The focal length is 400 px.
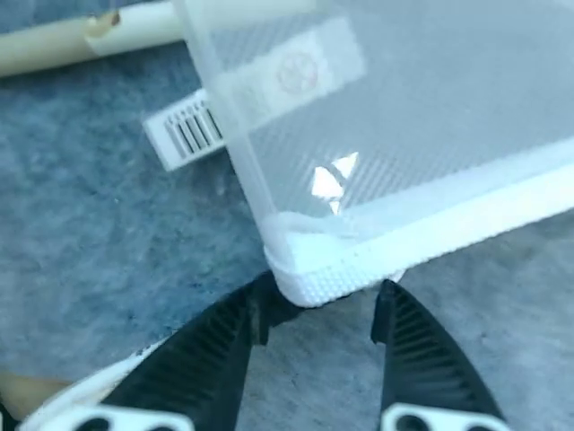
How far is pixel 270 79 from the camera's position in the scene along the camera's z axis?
11.7 centimetres

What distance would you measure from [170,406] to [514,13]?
0.122 meters

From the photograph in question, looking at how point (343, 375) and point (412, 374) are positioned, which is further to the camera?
point (343, 375)

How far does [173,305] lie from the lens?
144 millimetres

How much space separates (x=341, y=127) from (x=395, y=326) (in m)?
0.057

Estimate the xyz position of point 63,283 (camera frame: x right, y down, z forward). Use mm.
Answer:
(-87, 25, 149)

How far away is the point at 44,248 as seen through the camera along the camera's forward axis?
147 millimetres

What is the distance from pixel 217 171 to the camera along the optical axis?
128mm

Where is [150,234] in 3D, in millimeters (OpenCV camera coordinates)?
(-50, 6, 137)

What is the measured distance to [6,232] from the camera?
0.484 feet

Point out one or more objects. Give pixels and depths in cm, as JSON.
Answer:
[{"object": "pouch", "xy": [387, 116], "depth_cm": 11.5}]

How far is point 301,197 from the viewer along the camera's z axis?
12.5cm

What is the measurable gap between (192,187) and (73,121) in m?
0.043

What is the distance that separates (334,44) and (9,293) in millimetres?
150

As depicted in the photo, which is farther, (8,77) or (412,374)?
(8,77)

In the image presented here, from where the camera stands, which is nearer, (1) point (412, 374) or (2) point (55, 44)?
(1) point (412, 374)

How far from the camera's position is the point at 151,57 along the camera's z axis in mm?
121

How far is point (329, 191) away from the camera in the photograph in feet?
0.405
